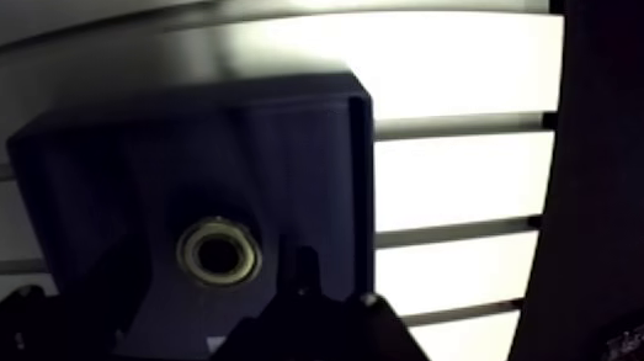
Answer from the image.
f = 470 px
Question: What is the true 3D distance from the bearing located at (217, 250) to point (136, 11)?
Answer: Approx. 96 mm

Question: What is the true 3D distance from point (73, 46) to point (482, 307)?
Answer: Approx. 226 mm

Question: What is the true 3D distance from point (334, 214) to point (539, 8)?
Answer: Approx. 121 mm

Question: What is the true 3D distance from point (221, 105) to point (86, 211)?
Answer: Approx. 76 mm

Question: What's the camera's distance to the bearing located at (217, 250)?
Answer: Approx. 181 mm

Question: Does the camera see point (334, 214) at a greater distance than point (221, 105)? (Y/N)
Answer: Y

